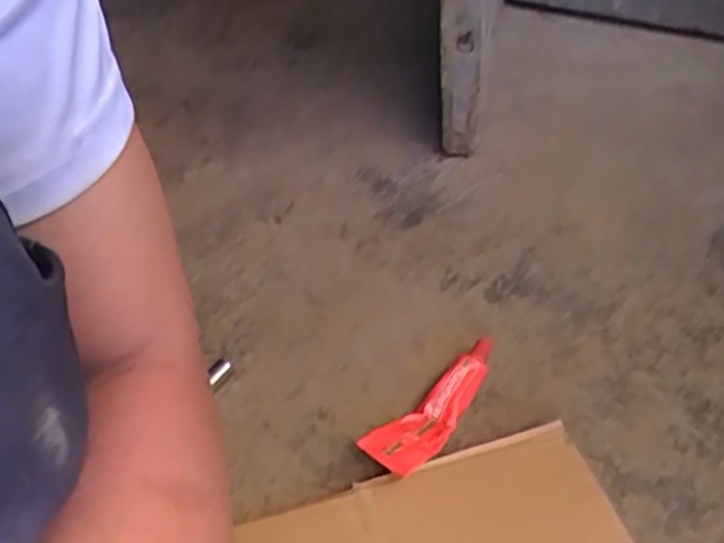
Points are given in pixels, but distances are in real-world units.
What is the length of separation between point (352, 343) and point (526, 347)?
0.147 m

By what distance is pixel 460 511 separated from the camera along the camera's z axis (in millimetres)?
501

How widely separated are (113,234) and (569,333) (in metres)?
0.457

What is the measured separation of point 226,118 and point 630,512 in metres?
0.714

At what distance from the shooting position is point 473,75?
31.63 inches

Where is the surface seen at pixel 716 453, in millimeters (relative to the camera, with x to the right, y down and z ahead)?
(255, 131, 553)

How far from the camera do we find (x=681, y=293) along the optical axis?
2.236 ft

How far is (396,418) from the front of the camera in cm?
58.1

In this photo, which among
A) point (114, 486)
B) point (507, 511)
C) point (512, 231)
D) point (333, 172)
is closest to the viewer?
point (114, 486)

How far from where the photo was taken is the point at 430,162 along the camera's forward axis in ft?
2.834

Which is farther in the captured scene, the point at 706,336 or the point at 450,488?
the point at 706,336

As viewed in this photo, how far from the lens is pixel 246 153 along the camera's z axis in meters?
0.936

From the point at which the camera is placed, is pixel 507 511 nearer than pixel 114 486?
No

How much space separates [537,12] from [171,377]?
1.045 metres

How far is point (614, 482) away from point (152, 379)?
1.197 feet

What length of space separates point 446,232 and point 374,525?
33.8cm

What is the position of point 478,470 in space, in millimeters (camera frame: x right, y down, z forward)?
(80, 136, 523)

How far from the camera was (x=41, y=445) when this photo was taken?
7.69 inches

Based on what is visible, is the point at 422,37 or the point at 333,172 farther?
the point at 422,37

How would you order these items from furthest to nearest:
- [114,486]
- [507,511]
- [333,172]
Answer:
[333,172] → [507,511] → [114,486]

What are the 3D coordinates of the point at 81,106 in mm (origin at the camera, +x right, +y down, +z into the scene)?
(-97, -57, 266)

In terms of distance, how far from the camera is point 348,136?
3.086ft

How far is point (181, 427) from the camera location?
11.79 inches
